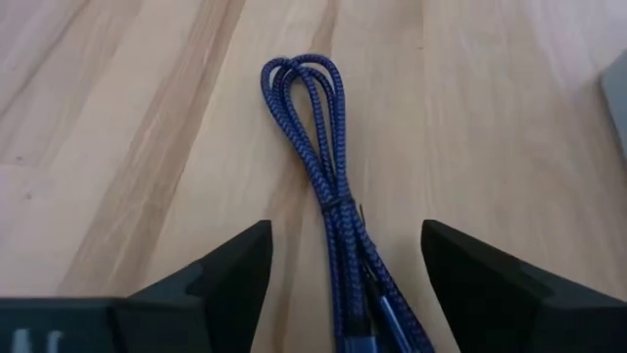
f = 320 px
Operator: Let me check the distance from the spot at pixel (93, 18) to the spot at pixel (553, 109). Use inches. Reply in plain English.
Robot: I get 8.5 in.
Operator: Estimate depth: the spot at pixel (553, 109). Use inches. Reply in plain English.
Robot: Approximately 5.8 in.
Operator: How far back from the lens is the spot at pixel (572, 336) in inches? Reply in plain English.
Robot: 2.0 in, roughly.
Operator: I want to know how far the spot at pixel (93, 18) is from the camera. Use inches. Reply in plain English.
Robot: Around 5.6 in.
Operator: Give me the range from the camera to the spot at pixel (123, 167). Use inches. Reply in plain English.
Robot: Approximately 4.5 in.
